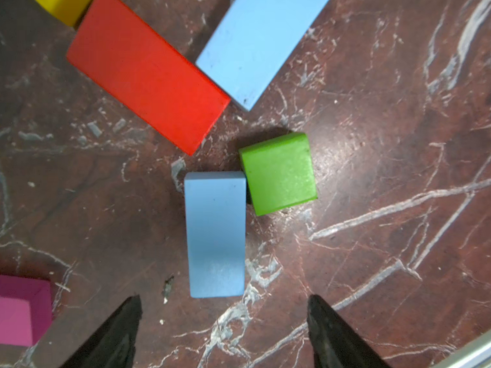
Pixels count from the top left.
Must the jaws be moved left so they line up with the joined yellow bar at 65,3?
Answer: Yes.
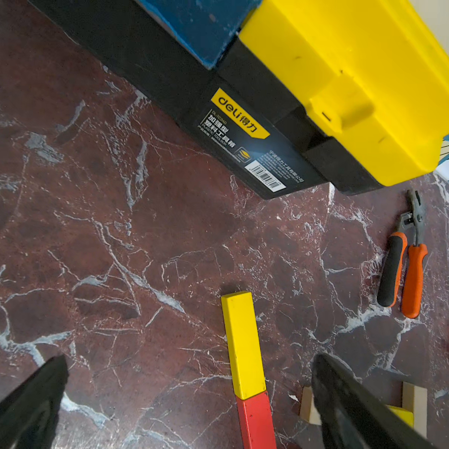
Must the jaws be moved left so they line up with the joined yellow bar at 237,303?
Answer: No.
